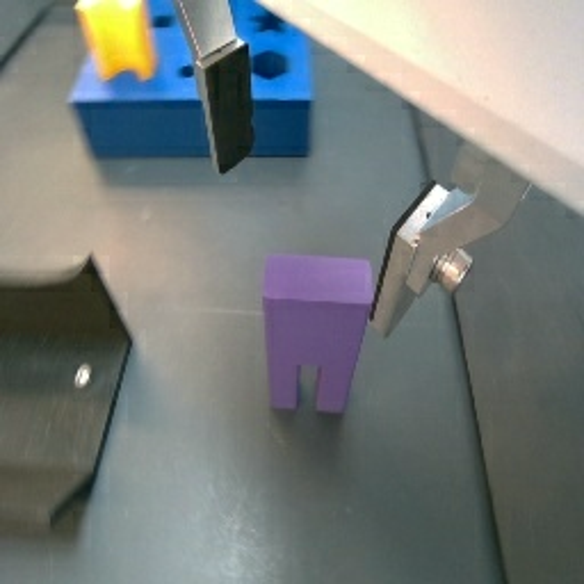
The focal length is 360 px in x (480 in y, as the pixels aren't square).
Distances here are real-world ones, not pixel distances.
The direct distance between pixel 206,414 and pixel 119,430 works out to 5.9cm.
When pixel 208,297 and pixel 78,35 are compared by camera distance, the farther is pixel 78,35.
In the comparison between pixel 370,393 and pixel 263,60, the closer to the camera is pixel 370,393.
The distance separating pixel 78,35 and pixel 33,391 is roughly 41.3cm.
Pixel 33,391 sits 24.6cm from the camera.
